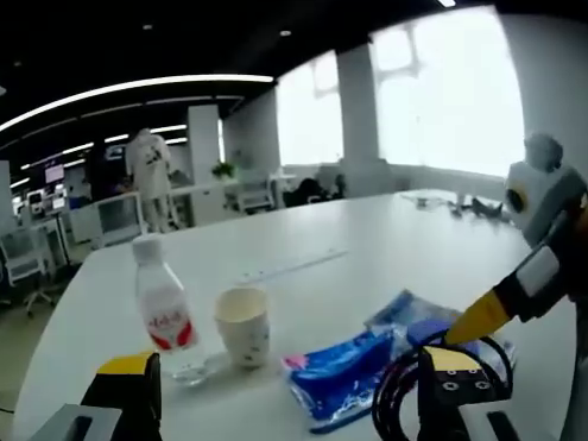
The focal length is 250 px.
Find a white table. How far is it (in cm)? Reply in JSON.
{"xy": [353, 252], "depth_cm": 61.5}
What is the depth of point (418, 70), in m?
1.848
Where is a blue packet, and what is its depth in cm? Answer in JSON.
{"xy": [341, 377], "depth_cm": 23.2}
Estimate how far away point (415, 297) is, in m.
0.353
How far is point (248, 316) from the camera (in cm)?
28.6
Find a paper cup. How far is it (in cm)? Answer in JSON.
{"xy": [242, 327], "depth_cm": 25.0}
